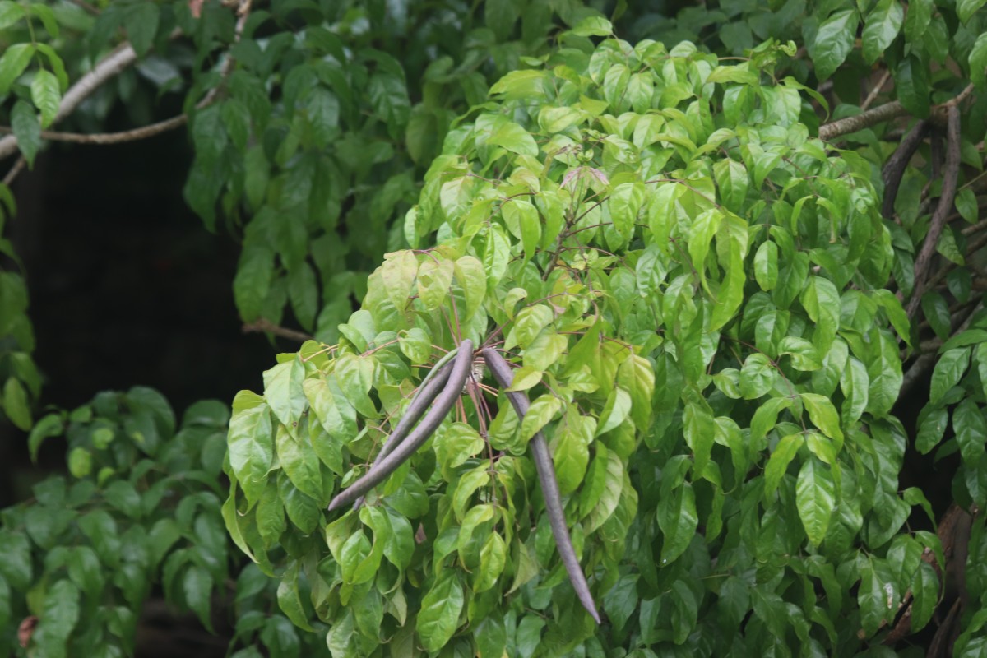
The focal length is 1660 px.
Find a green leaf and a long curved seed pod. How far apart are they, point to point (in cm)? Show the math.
Green leaf: pixel (251, 449), depth ≈ 167.9 cm
Long curved seed pod: pixel (544, 484), depth ≈ 159.2 cm
Gap in the image plane ≈ 29.6 cm
Depth gap = 167.9 − 159.2 = 8.7 cm
Distance = √(gap in the image plane² + depth gap²) = √(29.6² + 8.7²) = 30.9 cm
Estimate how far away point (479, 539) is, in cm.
161.8
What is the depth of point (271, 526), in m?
1.706
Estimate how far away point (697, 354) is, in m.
1.867
